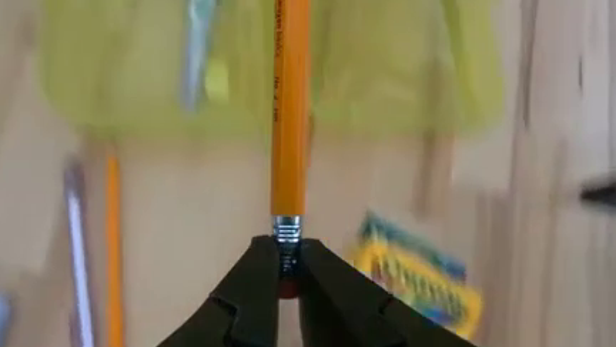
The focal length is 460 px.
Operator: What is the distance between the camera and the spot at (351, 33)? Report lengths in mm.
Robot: Close to 317 mm.
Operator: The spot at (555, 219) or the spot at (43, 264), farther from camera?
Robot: The spot at (555, 219), I'd say.
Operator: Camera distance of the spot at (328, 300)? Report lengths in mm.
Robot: It's roughly 79 mm from the lens.
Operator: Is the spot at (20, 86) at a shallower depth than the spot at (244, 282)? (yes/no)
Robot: no
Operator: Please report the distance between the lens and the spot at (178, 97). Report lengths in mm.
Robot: Estimated at 279 mm.
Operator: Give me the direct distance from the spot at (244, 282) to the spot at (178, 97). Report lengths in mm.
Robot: It's about 222 mm.
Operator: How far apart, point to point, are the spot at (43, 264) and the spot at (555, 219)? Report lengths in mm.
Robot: approx 315 mm
